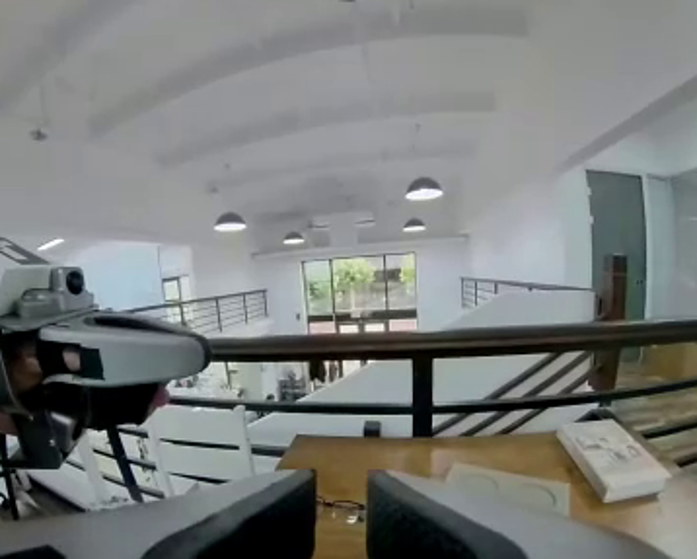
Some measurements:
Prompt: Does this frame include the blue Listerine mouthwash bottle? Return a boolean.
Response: false

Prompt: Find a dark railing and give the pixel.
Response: 493,343

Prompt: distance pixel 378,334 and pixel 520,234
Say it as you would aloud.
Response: four hundred thirty-eight centimetres

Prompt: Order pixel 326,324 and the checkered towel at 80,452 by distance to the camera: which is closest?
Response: not found

